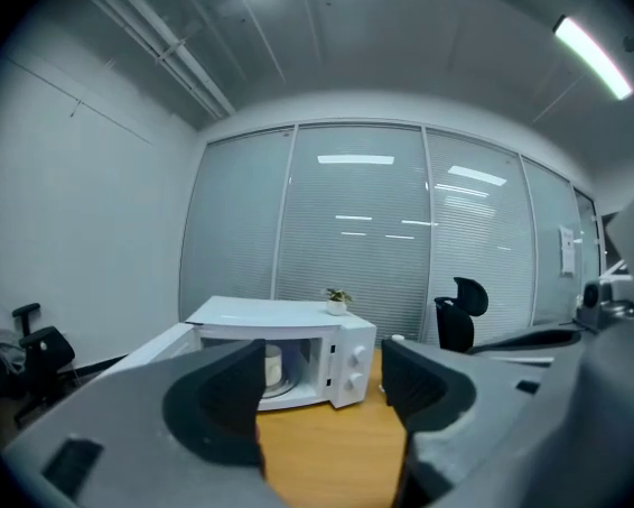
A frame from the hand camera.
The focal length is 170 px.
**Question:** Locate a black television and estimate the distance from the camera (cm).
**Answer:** not in frame

**Question:** Give the depth of the surface at column 337, row 113 relative to the camera. Give it in cm.
**Answer:** ~125.7 centimeters

**Question:** I'm trying to figure out if the surface at column 194, row 194 or the surface at column 478, row 171 is closer to the camera. Which?
**Answer:** the surface at column 478, row 171

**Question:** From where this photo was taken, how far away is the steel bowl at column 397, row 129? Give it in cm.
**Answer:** no steel bowl visible

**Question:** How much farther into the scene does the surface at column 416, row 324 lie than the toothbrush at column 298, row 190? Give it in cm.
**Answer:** can't see any toothbrush

